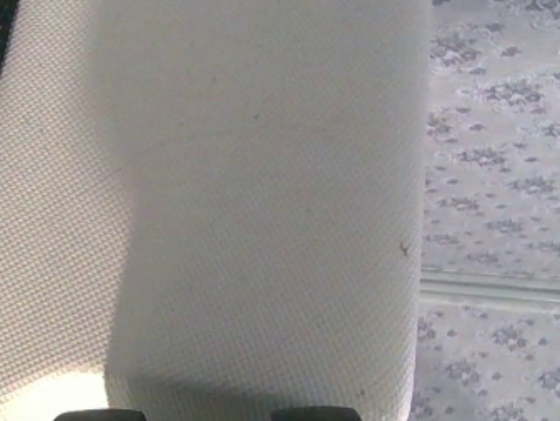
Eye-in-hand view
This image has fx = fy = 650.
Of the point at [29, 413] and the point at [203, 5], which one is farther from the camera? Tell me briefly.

The point at [203, 5] is deeper.

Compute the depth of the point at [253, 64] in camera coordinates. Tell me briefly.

Looks like 13.7 centimeters.

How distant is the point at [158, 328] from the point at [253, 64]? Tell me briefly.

About 5.8 centimeters apart.

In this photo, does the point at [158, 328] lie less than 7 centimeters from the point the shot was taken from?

No.

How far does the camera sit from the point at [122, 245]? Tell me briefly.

12.3 centimeters, roughly.

